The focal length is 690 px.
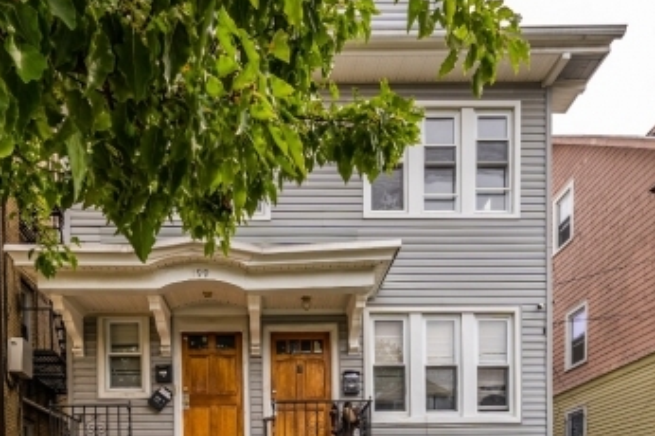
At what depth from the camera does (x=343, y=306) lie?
9.56 metres

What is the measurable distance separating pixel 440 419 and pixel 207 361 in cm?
347

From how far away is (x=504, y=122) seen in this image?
10.3m

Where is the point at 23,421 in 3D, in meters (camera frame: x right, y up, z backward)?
(-5.23, -3.51, -11.39)

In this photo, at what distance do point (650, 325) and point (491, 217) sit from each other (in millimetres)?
5824

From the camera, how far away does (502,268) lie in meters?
10.1

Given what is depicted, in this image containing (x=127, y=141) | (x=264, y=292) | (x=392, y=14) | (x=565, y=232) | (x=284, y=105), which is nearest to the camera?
(x=127, y=141)

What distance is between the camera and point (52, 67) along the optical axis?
254 cm

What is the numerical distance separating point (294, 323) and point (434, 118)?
143 inches

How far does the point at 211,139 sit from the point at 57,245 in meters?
3.53

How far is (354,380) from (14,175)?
19.6 feet

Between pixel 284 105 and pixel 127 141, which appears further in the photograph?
pixel 284 105

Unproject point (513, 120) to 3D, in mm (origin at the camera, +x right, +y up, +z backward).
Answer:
(2703, 1378, -10233)

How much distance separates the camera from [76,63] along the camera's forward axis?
2.76 metres

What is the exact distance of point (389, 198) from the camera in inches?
404

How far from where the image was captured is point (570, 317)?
56.0ft

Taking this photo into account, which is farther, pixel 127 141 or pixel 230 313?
pixel 230 313

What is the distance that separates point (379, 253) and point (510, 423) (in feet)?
10.9

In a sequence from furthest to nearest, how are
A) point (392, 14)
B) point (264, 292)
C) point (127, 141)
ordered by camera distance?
point (392, 14)
point (264, 292)
point (127, 141)

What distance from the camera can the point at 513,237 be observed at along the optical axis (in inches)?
397

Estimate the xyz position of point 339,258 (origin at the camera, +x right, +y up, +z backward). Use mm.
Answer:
(145, -537, -8611)

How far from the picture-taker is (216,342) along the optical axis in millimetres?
9806

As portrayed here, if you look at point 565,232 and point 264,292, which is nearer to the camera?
point 264,292
